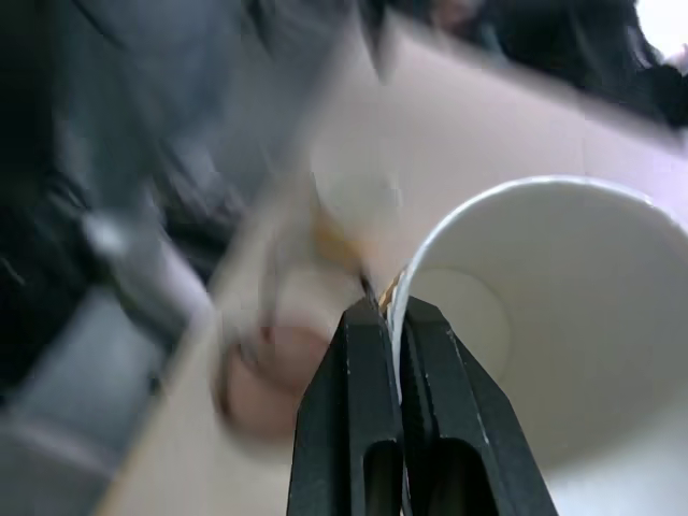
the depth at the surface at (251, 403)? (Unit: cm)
31.6 centimetres

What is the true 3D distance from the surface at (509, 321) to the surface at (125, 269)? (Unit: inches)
19.3 inches

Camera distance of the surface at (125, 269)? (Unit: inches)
20.3 inches

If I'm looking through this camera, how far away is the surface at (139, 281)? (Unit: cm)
52.5 centimetres

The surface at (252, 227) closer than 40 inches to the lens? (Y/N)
Y

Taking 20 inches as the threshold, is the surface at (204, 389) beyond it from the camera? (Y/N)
N

